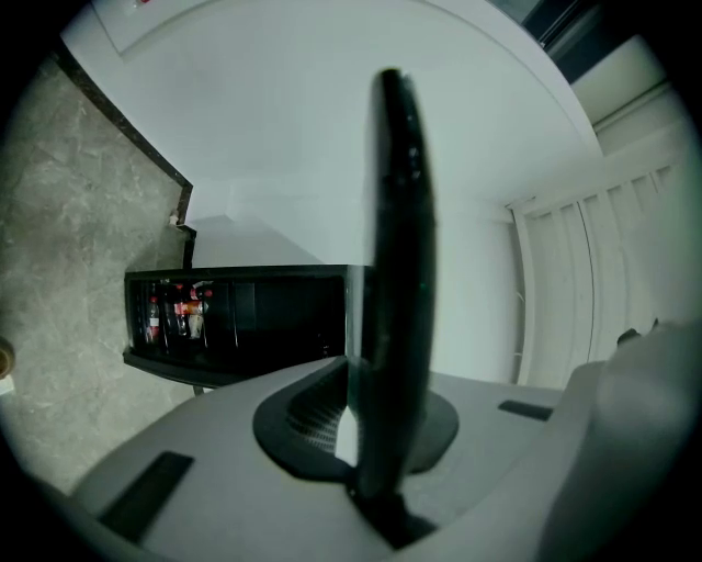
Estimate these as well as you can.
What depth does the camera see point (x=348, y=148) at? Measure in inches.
around 28.0 inches
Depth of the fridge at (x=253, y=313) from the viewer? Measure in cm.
around 75.8 centimetres
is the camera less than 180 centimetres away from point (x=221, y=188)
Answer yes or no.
yes
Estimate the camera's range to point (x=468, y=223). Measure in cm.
around 108.2 centimetres
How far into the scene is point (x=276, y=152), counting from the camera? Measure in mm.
around 684 millimetres
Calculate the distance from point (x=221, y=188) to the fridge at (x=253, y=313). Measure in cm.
around 77.8 centimetres
